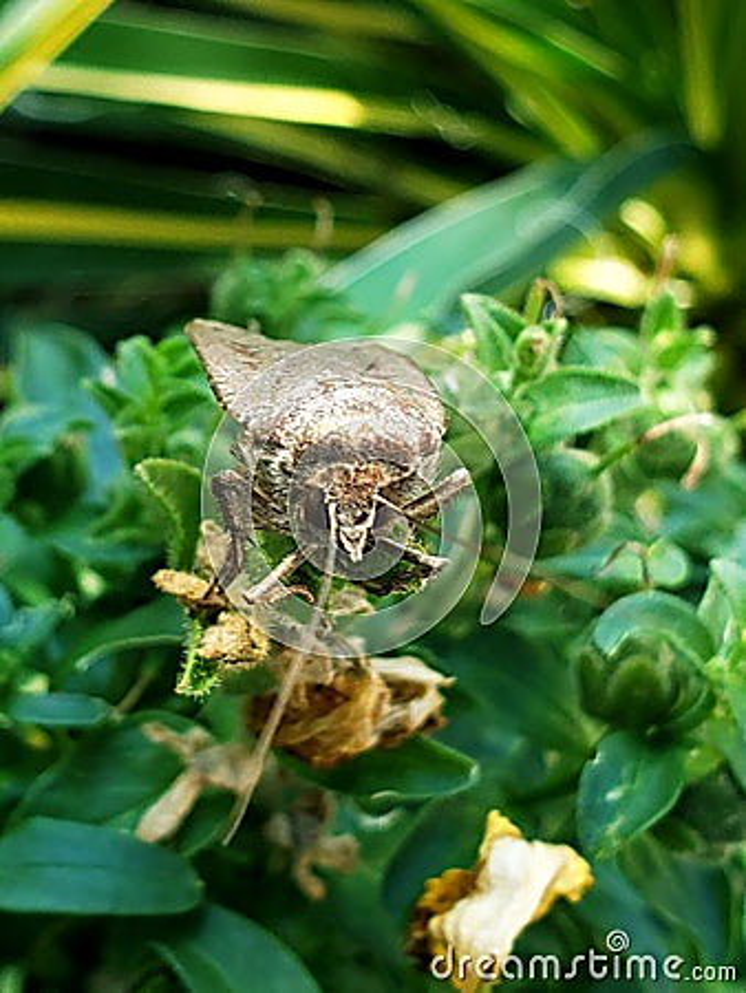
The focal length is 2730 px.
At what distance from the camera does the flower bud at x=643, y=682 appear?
18.8 cm.
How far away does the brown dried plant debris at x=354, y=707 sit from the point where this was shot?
The camera is 18.3 cm from the brown dried plant debris at x=354, y=707.
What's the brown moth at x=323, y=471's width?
Looks like 1.5 cm.
